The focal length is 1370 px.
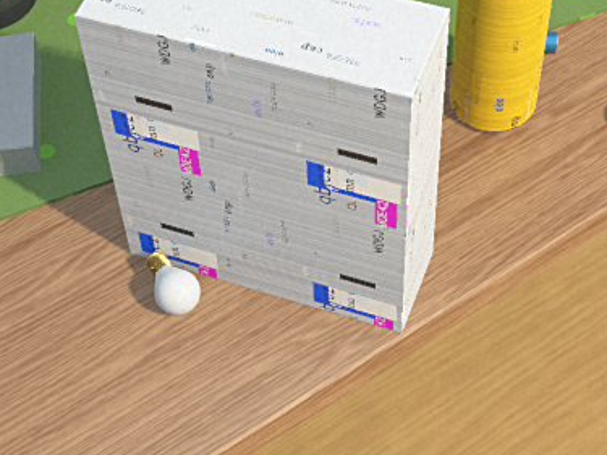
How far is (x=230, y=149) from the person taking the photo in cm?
68.7

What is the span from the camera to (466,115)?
84.3 centimetres

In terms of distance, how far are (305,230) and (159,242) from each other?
10.4 cm

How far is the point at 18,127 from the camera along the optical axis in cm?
82.9

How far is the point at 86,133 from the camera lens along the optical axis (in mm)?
858

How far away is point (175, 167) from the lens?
717 millimetres

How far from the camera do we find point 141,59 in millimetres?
654

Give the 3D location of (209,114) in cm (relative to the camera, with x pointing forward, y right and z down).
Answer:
(67.0, -4.6, -5.5)

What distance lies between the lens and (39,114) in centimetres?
86.3

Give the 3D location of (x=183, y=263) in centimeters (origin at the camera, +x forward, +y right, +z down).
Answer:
(79.1, -6.9, 2.1)

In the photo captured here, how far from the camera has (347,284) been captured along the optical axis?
0.746 metres

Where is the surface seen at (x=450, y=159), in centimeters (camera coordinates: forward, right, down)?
(83.9, 8.9, -4.1)

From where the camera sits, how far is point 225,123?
2.202ft
